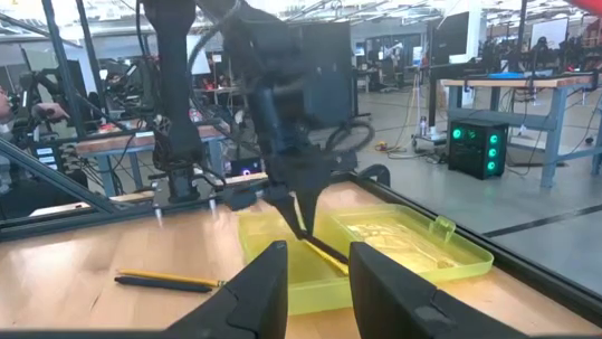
Along the tool axis, the box at (314, 295) sits beyond the tool tip by 21.2 cm.
In the wrist view, the vertical jog that puts the tool tip in line with the box at (314, 295) is 16.3 cm down.
